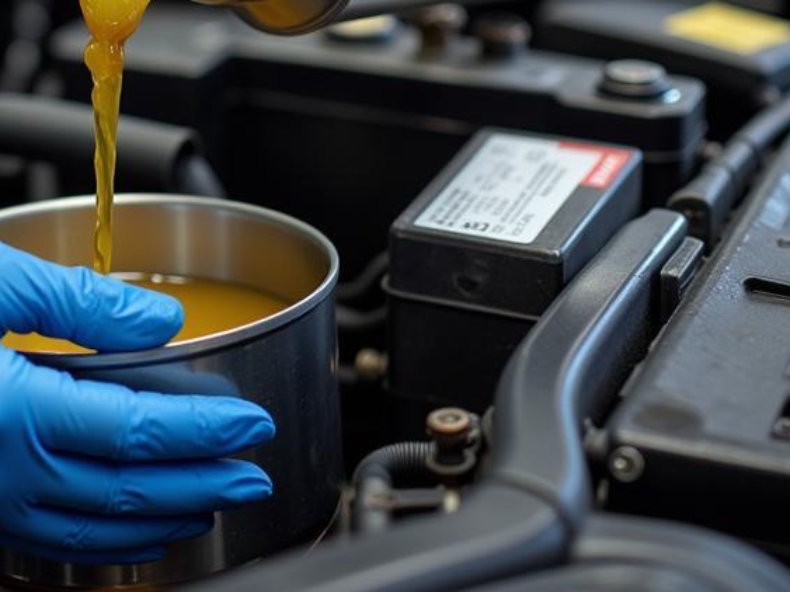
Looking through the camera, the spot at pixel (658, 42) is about 103.9 cm away.
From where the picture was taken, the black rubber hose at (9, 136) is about 94.7 cm away.
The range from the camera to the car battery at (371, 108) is 97.8 cm.
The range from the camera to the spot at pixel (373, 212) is 98.4 cm.
